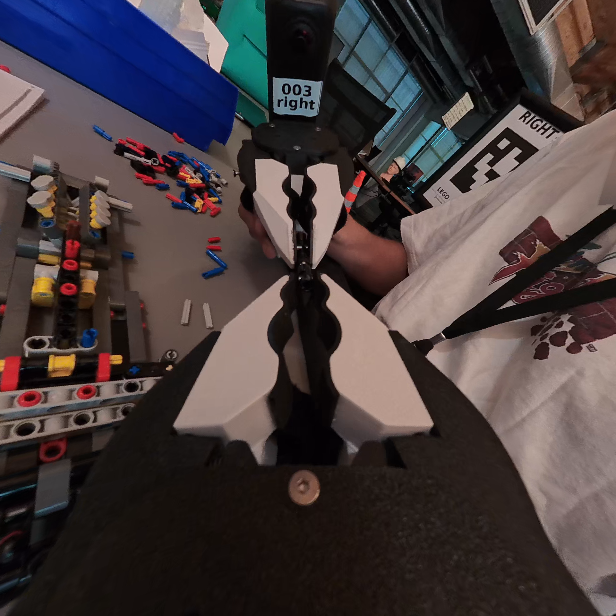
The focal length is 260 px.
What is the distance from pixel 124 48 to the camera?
0.292 metres

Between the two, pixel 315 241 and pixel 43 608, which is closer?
pixel 43 608

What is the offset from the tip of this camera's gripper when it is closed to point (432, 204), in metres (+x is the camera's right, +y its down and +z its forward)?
(0.349, -0.275, 0.569)

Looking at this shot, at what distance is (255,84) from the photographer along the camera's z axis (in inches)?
40.65

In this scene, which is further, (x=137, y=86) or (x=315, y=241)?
(x=137, y=86)

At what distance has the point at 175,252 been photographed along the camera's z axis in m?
0.230

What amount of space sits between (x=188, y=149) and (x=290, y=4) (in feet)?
0.918

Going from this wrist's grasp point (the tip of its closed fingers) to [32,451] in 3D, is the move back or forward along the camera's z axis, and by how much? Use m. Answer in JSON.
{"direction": "back", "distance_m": 0.053}

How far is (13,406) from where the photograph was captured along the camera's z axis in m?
0.095

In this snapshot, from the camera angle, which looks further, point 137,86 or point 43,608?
point 137,86

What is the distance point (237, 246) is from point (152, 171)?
0.115m

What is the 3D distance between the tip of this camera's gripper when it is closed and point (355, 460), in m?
0.107

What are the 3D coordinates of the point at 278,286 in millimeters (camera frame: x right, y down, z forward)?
(-14, -10, 120)

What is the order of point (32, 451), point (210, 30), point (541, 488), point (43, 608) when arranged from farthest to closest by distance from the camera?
point (210, 30), point (541, 488), point (32, 451), point (43, 608)

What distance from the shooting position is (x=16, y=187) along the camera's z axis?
0.543 feet

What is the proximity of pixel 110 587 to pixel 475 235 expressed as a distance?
1.231ft

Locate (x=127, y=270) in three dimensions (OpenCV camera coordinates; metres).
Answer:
(-0.131, -0.027, 0.188)

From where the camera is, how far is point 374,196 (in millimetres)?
4232

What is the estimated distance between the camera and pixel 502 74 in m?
3.940

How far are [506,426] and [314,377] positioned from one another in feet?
0.545

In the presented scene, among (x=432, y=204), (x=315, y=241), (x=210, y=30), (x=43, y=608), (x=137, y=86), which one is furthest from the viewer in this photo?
(x=432, y=204)

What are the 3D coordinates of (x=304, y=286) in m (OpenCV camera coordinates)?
(-0.002, -0.012, 0.145)

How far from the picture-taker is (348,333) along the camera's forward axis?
0.094 meters

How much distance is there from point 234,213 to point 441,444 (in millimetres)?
347

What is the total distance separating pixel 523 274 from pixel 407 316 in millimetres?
119

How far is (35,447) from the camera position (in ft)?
0.329

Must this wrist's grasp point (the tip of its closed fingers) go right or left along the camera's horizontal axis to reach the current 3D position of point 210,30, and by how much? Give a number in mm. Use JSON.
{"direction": "left", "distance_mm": 162}
